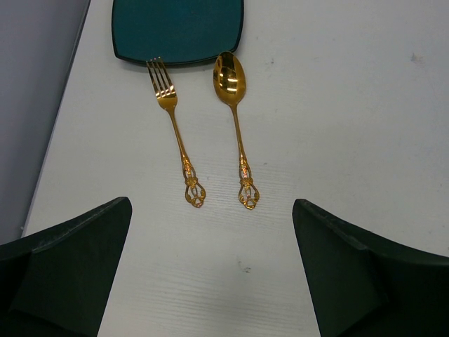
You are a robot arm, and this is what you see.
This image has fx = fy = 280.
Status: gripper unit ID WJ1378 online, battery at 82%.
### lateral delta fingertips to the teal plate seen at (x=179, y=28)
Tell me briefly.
That's 5.4cm left.

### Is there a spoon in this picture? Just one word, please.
Yes

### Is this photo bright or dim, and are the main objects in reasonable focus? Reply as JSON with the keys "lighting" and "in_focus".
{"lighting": "dim", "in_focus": true}

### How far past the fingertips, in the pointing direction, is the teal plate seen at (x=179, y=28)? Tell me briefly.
Roughly 30.9cm ahead of the tips.

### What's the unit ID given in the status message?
The gripper unit ID is WJ1378.

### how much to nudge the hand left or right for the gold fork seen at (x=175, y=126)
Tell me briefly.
5.6cm left, more or less.

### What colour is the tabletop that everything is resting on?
Pale greyish white

